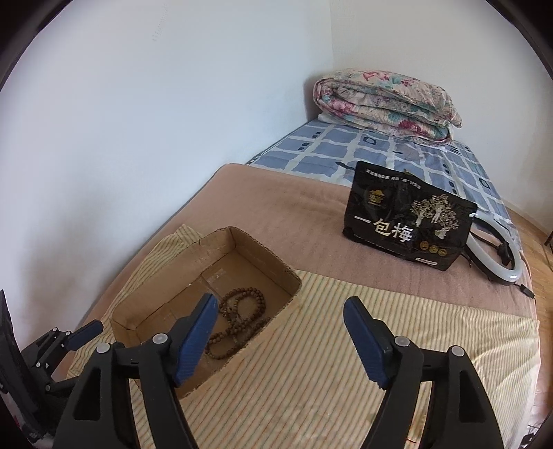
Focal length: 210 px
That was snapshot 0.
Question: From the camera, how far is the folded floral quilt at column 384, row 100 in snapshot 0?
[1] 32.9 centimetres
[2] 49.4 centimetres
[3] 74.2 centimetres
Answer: 3

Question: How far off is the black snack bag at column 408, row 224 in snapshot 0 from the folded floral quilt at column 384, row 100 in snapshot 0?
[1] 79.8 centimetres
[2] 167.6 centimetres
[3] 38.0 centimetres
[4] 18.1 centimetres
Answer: 1

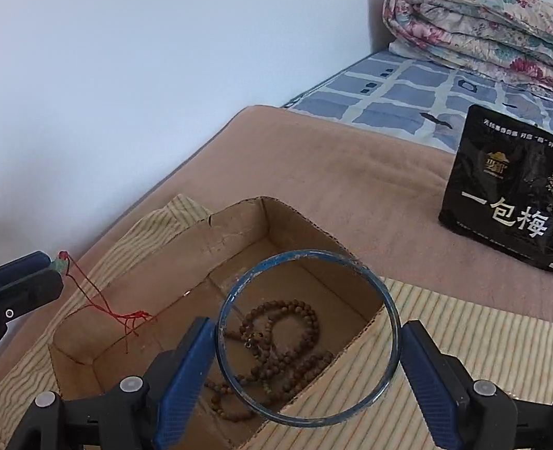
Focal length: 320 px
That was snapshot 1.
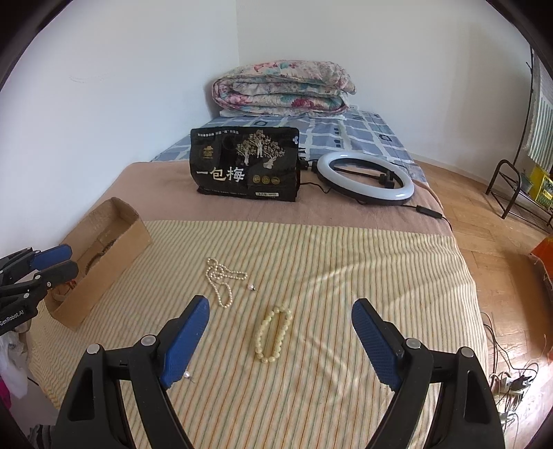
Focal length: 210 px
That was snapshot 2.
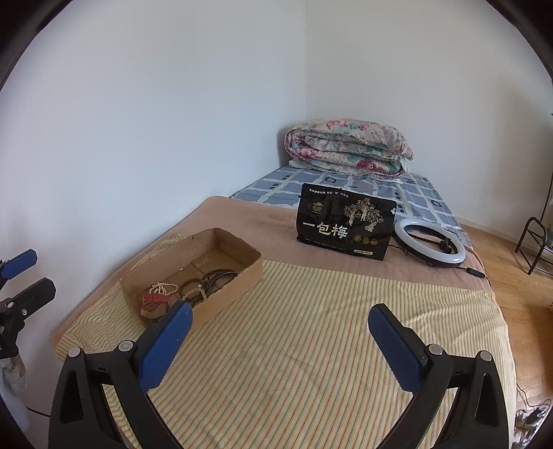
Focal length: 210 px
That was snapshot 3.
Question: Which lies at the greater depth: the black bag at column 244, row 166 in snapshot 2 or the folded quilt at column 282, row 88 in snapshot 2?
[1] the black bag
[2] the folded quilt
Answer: 2

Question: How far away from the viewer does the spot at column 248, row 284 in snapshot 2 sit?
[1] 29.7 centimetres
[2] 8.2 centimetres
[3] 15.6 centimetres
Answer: 1

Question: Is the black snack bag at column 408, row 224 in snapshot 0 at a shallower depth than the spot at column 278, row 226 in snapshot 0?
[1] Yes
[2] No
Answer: 1

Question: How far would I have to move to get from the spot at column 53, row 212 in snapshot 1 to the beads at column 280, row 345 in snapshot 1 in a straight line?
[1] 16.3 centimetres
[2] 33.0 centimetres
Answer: 2

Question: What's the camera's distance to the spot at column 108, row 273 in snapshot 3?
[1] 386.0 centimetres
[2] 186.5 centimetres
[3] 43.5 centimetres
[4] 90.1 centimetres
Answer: 3

